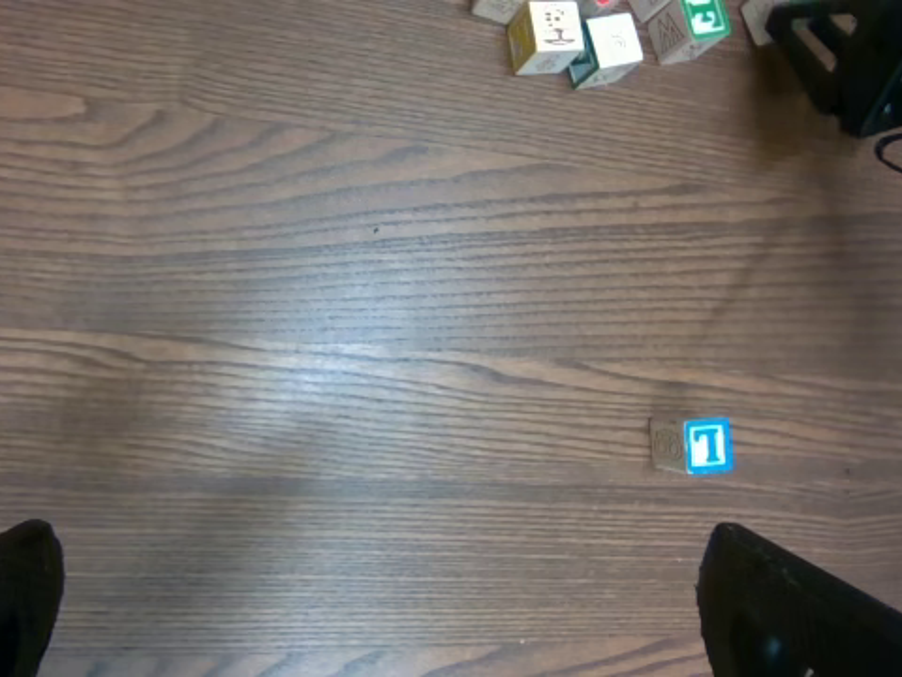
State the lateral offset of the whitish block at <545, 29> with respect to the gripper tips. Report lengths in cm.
9.9 centimetres to the right, roughly.
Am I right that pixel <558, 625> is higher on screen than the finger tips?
No.
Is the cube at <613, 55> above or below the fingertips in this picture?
The cube at <613, 55> appears above the fingertips in the picture.
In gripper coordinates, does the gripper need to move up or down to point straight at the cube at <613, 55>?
It's up.
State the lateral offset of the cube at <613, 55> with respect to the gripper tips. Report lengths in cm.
14.0 centimetres to the right, roughly.
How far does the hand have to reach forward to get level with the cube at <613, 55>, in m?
The cube at <613, 55> is 0.316 metres ahead.
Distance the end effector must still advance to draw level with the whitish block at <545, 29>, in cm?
31.4 centimetres.
